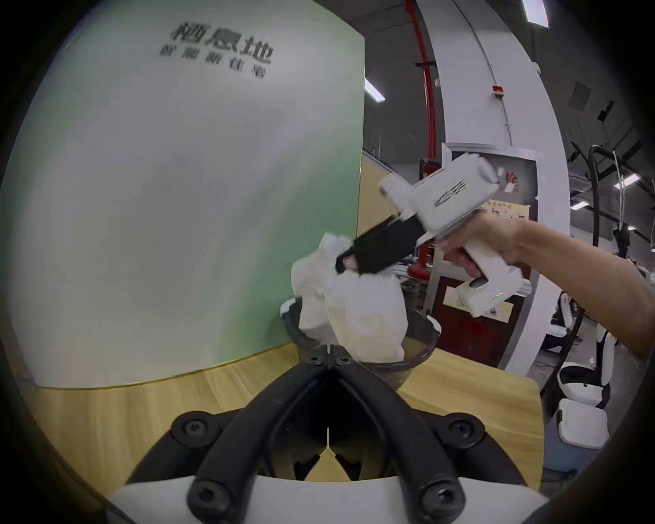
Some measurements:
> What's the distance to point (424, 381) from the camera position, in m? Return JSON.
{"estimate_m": 0.410}
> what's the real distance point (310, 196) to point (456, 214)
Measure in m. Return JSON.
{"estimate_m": 0.424}
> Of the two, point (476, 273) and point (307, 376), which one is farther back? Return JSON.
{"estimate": "point (476, 273)"}
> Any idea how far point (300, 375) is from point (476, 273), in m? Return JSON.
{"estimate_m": 0.225}
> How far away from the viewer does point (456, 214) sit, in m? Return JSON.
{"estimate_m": 0.163}
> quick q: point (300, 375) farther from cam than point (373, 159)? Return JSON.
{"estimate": false}
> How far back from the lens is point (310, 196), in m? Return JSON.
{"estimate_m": 0.523}
